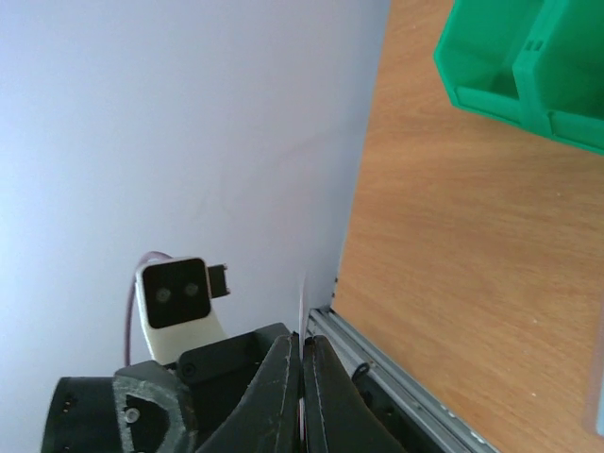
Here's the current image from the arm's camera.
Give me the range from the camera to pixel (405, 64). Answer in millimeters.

About 556 mm.

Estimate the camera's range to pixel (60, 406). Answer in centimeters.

Close to 26.1 cm.

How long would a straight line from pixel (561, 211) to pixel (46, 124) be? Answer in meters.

Estimated: 0.649 m.

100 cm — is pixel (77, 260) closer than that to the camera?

Yes.

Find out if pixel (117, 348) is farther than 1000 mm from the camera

No.

